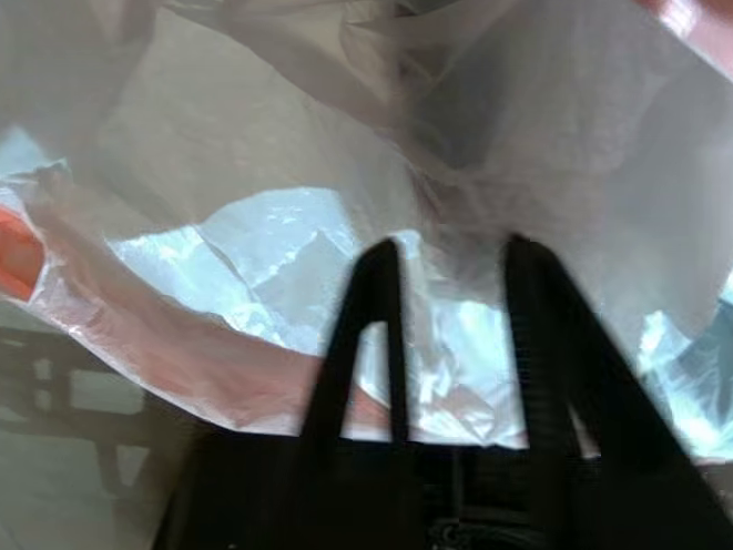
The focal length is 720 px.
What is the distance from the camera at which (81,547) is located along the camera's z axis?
0.88 meters

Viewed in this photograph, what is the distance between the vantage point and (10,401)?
69.8 cm

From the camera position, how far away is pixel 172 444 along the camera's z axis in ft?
2.26

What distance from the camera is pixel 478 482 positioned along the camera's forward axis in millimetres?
452

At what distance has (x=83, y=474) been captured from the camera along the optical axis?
751mm

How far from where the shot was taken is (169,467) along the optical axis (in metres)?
0.72
